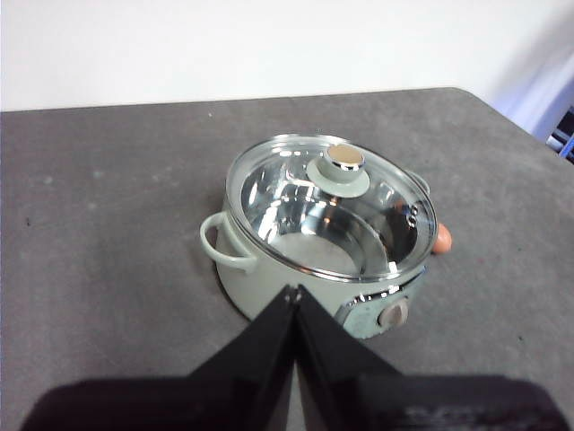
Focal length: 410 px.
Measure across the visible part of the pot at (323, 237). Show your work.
Actual size ~ 21.3 cm
Opposite edges: (223, 202), (421, 275)
Size in pixels = sqrt((421 - 223)**2 + (275 - 202)**2) = 211 px
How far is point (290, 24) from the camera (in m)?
0.800
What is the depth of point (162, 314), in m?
0.464
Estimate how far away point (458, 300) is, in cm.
56.3
